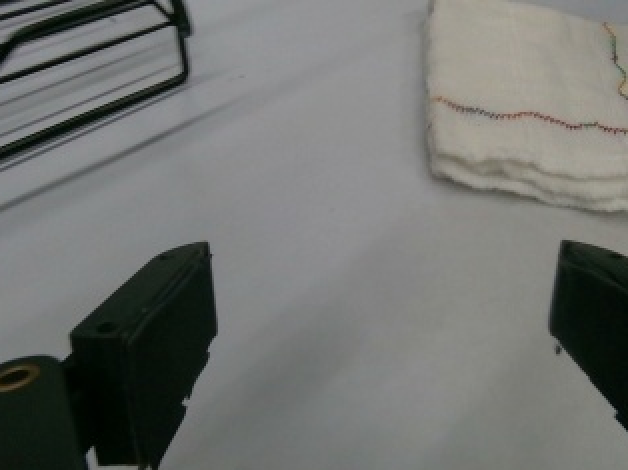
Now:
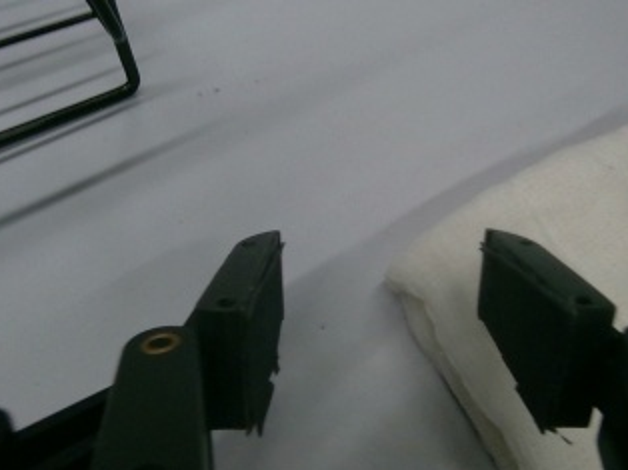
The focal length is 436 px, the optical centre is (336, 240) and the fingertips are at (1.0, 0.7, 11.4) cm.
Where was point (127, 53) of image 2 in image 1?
[184, 51]
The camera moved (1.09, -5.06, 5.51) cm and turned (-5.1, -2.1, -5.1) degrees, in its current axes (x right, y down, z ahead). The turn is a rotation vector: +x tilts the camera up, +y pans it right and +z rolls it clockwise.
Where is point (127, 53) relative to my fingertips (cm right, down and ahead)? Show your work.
Match in image 1: (184, 51)
Lens distortion: small
Corrected for the turn = (184, 51) rotated by (5.1, 2.1, 5.1) degrees = (215, -7)
Parallax in x = 215 − 127 = 88 px
Pixels from centre = 215 − 336 = -121 px
Depth = (focal length × move right − pixels from centre × move ahead) / parallax = (436 × 1.09 − (-121) × 5.51) / 88 = (475.24 − (-666.71)) / 88 = 1141.95 / 88 = 13.0 cm
Right of the camera = (x − centre x) × depth / focal length = (127 − 336) × 13.0 / 436 = -6.2 cm
Down from the camera = (y − centre y) × depth / focal length = (53 − 240) × 13.0 / 436 = -5.6 cm
From the fingertips = (right, down, depth) − fingertips = (-6.2, -5.6, 13.0) − (1.0, 0.7, 11.4) = (-7.2, -6.3, 1.6) cm
Between the fingers? no
